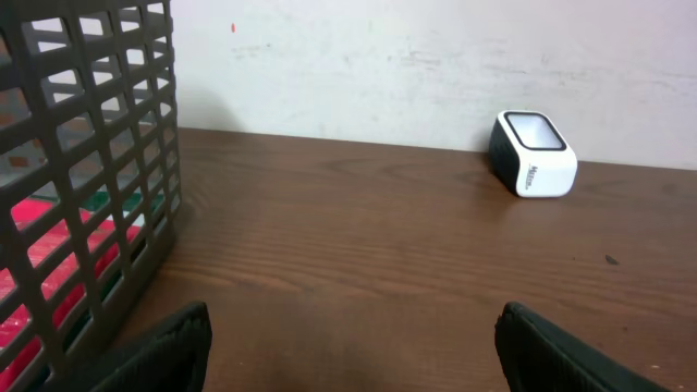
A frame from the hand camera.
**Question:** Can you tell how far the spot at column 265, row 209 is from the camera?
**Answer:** 0.42 metres

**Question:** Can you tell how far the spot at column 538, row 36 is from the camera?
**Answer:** 0.52 metres

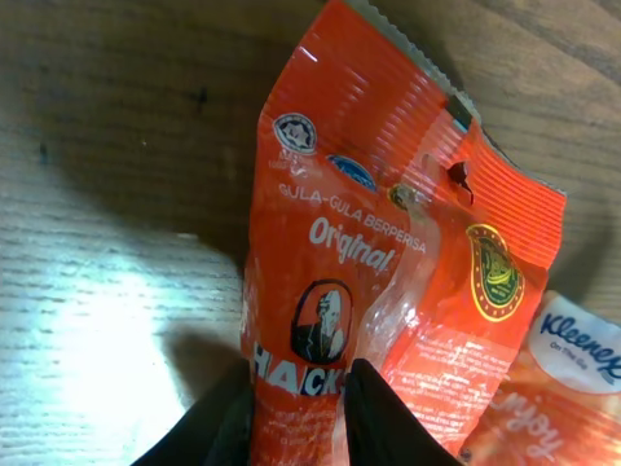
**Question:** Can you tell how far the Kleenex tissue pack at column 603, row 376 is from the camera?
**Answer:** 0.13 metres

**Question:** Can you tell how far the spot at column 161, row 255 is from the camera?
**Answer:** 0.11 metres

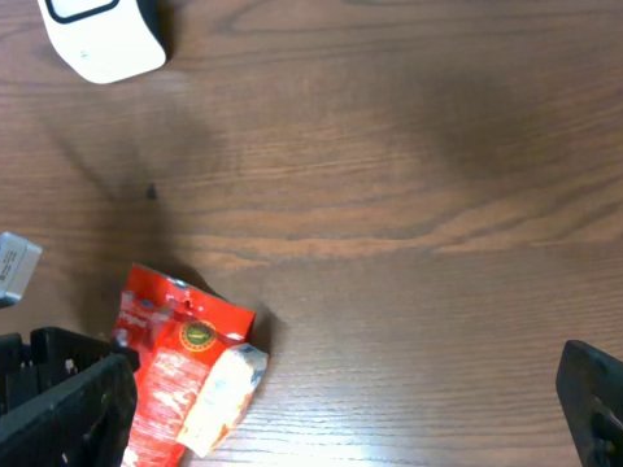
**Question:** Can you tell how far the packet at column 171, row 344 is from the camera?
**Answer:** 0.34 metres

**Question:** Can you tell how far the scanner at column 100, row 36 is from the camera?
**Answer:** 0.39 metres

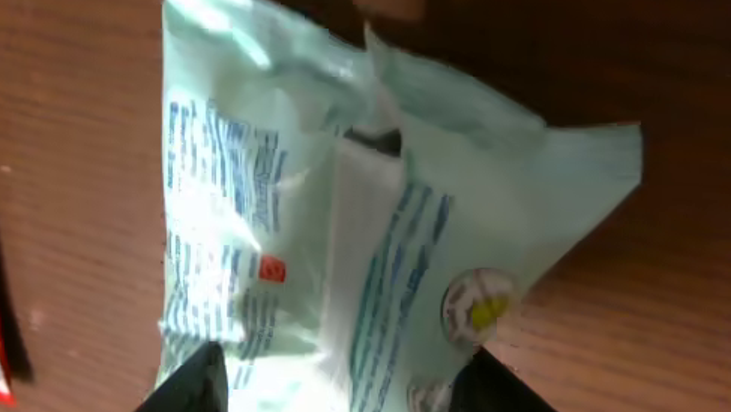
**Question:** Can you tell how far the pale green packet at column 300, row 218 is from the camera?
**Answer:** 0.08 metres

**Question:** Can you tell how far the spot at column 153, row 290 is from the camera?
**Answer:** 0.13 metres

